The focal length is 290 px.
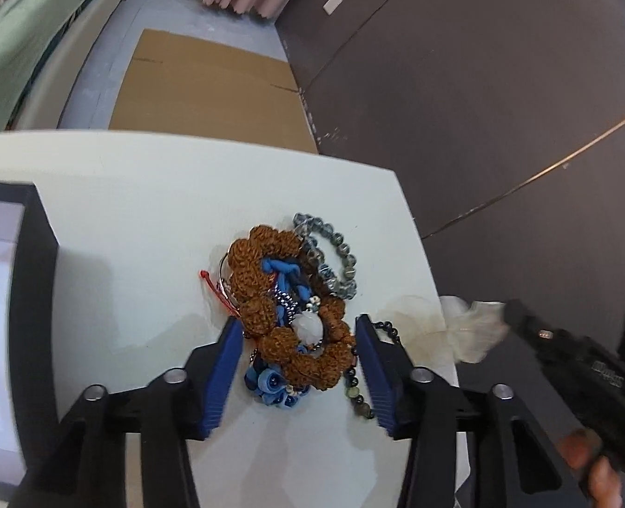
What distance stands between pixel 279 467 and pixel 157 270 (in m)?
0.136

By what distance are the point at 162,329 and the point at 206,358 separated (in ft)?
0.207

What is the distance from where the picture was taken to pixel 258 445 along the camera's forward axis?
135 millimetres

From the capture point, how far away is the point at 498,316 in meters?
0.167

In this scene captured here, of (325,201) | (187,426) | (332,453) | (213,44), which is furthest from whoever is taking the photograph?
(213,44)

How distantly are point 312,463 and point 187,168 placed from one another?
21.0cm

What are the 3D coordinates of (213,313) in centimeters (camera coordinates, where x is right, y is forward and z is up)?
(-5.5, 15.1, -3.4)

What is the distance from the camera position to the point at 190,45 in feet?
2.714

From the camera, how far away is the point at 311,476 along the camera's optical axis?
143 mm

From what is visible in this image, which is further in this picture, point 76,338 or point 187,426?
point 76,338

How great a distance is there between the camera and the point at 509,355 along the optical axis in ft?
1.605

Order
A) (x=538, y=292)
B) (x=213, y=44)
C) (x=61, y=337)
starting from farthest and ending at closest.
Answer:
(x=213, y=44) > (x=538, y=292) > (x=61, y=337)

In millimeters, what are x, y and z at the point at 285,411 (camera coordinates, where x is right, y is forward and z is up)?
(-15, 153, -94)

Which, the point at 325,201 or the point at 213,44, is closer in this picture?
the point at 325,201

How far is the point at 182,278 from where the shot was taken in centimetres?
14.7

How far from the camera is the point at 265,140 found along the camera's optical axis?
33.85 inches

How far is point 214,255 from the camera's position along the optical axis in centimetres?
16.3

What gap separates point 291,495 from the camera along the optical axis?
0.427 ft

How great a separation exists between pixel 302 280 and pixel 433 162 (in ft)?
2.006

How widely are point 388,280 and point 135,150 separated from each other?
0.725ft

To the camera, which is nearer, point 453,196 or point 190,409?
point 190,409

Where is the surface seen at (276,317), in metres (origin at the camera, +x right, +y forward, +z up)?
(-0.018, 0.141, -0.032)

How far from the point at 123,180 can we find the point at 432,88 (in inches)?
29.35
